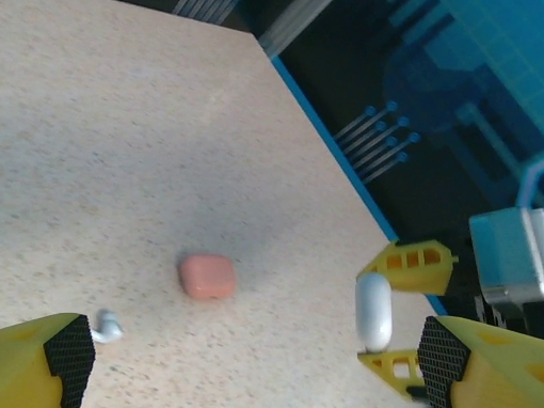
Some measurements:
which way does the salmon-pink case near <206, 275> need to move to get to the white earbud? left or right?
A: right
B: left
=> B
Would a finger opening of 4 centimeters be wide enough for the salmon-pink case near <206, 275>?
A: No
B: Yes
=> A
